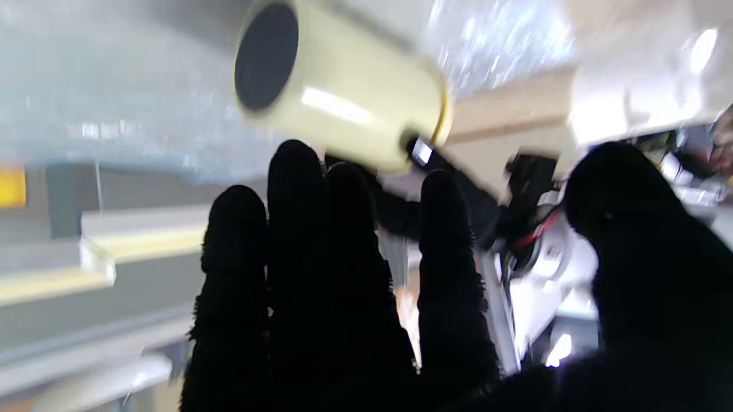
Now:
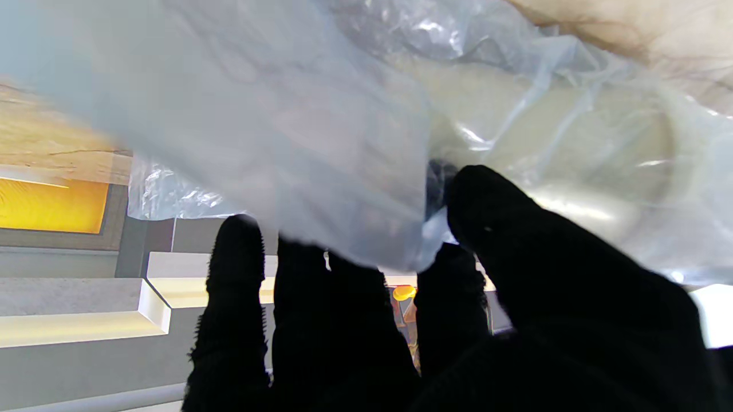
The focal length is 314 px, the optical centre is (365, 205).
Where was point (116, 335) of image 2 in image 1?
[67, 286]
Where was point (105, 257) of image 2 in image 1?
[37, 223]
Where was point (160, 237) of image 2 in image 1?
[87, 201]
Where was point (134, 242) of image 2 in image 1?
[63, 208]
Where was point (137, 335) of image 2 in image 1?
[86, 284]
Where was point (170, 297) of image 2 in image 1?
[111, 251]
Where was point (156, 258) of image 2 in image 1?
[88, 218]
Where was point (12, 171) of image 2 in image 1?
out of view
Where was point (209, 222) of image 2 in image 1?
[133, 182]
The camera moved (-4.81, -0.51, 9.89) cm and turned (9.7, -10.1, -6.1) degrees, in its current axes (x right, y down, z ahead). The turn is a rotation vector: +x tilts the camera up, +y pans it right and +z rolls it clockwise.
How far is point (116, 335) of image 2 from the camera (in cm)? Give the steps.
Same point in image 1: (67, 286)
Lens distortion: small
With the camera's turn undone = (67, 286) rotated by (-9.7, 10.1, 6.1) degrees = (139, 303)
Disparity in y = 303 - 335 = -32 px
Pixels from centre = 303 - 205 = 98 px
Depth = (focal length · move down - pixels from centre · move ahead) / disparity = (314 · (-0.51) - 98 · 9.89) / (-32) = (-160.14 - 969.22) / (-32) = -1129.36 / (-32) = 35.3 cm
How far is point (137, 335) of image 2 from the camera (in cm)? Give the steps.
Same point in image 1: (86, 284)
Lens distortion: small
With the camera's turn undone = (86, 284) rotated by (-9.7, 10.1, 6.1) degrees = (154, 303)
Disparity in y = 303 - 335 = -32 px
Pixels from centre = 303 - 205 = 98 px
Depth = (focal length · move down - pixels from centre · move ahead) / disparity = (314 · (-0.51) - 98 · 9.89) / (-32) = (-160.14 - 969.22) / (-32) = -1129.36 / (-32) = 35.3 cm
